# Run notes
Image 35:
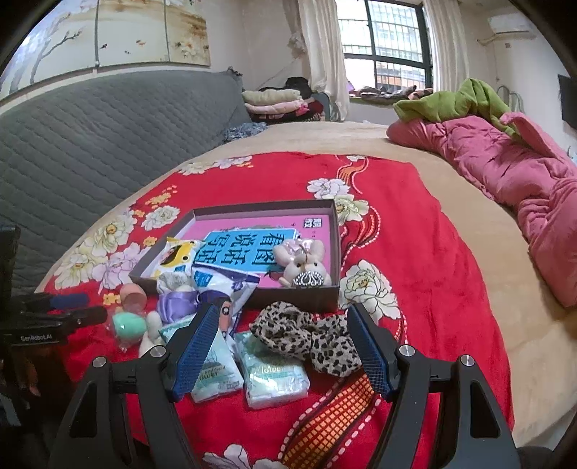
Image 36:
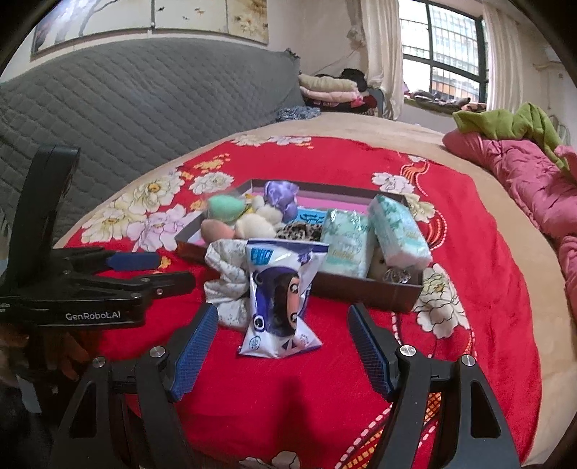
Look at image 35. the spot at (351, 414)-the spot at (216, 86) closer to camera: The spot at (351, 414).
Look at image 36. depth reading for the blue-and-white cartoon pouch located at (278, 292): 19.0cm.
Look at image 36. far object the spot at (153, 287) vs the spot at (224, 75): The spot at (224, 75).
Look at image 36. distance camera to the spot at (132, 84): 46.3cm.
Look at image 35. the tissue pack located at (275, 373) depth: 17.1cm.
